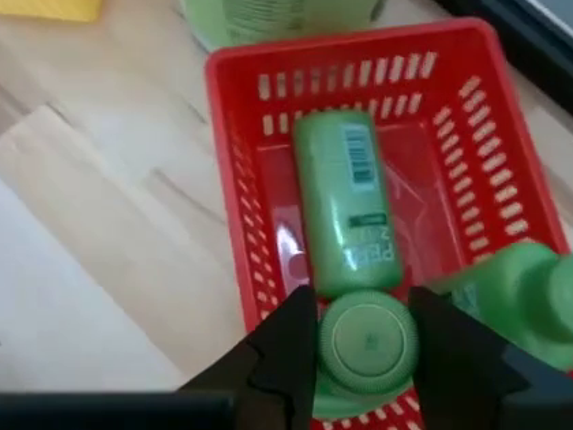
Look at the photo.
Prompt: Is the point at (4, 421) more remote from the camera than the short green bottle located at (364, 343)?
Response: no

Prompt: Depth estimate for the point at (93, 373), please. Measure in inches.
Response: 7.5in

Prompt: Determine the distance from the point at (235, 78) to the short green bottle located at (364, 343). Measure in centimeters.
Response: 12.7cm

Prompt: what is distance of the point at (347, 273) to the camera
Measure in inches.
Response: 6.9in

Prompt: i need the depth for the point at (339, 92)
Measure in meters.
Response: 0.197m

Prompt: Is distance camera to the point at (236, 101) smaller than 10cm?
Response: no

